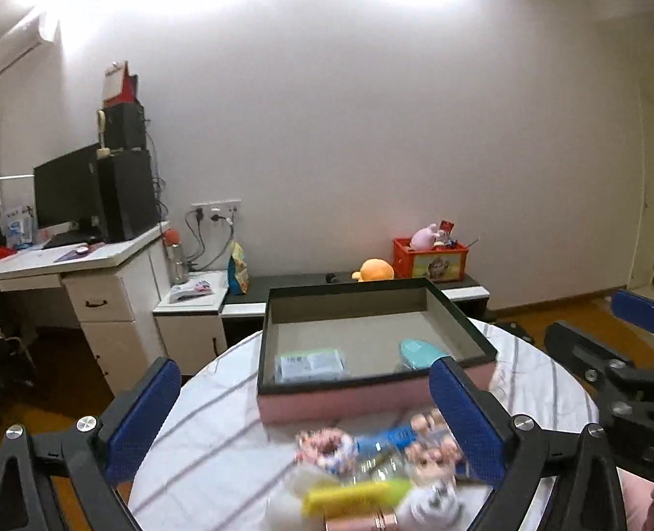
measured depth of the spot at pixel 330,240:
4.7 feet
d_depth(the spot at pixel 50,345, the spot at pixel 337,79):
0.6 feet
the spot at pixel 508,73 distance from viewpoint:
4.0 feet
distance from camera to the spot at pixel 398,156:
4.4 feet
3D dist the spot at pixel 330,240 to the spot at pixel 398,156:
1.7 feet
the spot at pixel 116,112 depth estimate:
2.8 feet
